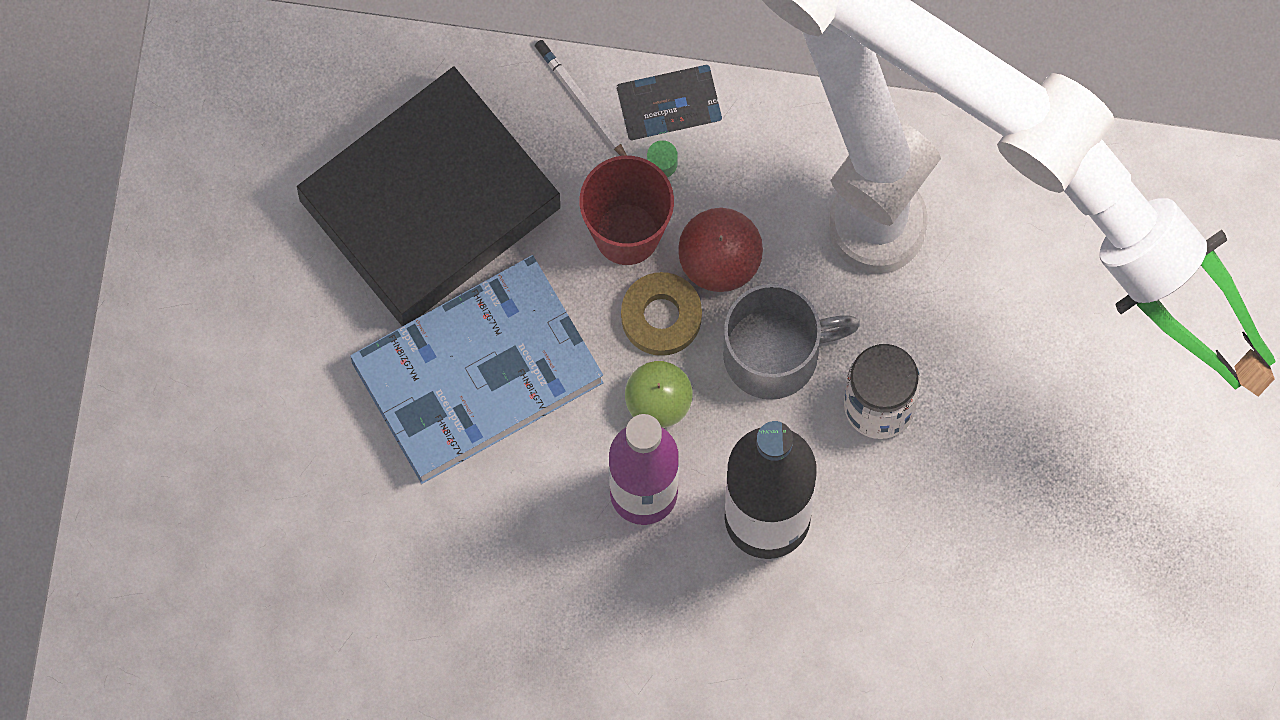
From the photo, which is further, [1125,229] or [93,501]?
[93,501]

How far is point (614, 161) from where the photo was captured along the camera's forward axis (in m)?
5.178

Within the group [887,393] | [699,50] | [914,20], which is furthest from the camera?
[699,50]

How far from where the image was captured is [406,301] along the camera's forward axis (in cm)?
520.5

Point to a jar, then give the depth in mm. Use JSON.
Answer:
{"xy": [882, 391], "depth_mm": 5126}

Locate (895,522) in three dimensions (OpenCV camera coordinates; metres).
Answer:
(0.225, 0.143, 5.209)

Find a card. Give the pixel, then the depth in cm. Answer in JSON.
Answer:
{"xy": [669, 102], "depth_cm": 530.1}

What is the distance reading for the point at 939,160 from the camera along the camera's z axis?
200.38 inches

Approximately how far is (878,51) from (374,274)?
65.9 cm

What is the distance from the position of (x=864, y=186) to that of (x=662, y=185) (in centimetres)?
21.9

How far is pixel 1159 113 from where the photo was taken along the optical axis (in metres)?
6.060

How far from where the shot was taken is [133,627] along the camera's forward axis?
5.187 meters

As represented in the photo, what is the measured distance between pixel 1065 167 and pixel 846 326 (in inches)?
18.93

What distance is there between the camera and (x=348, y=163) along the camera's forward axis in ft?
17.177

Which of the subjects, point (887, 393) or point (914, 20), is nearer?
point (914, 20)

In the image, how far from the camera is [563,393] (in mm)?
5206

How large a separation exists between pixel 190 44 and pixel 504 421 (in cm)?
45.6

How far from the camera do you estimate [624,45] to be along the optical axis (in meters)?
6.078

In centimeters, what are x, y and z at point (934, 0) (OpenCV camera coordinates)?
(30.3, -37.0, 608.9)
